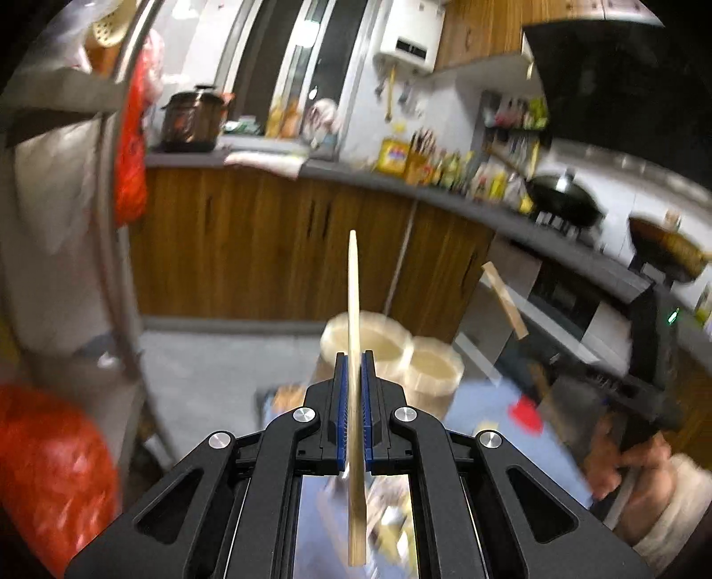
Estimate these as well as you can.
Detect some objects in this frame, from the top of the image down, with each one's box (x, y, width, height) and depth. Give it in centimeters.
- condiment bottle: [265, 98, 19, 41], 124.4 cm
- condiment bottle: [279, 99, 23, 40], 130.3 cm
- yellow container: [376, 138, 34, 38], 135.3 cm
- black wok: [487, 147, 117, 81], 66.5 cm
- white cloth: [224, 151, 83, 29], 88.0 cm
- wooden cabinet: [131, 168, 281, 153], 99.0 cm
- wooden cabinet: [390, 204, 103, 139], 94.7 cm
- beige cup: [312, 311, 101, 72], 27.0 cm
- beige cup: [402, 337, 62, 83], 31.5 cm

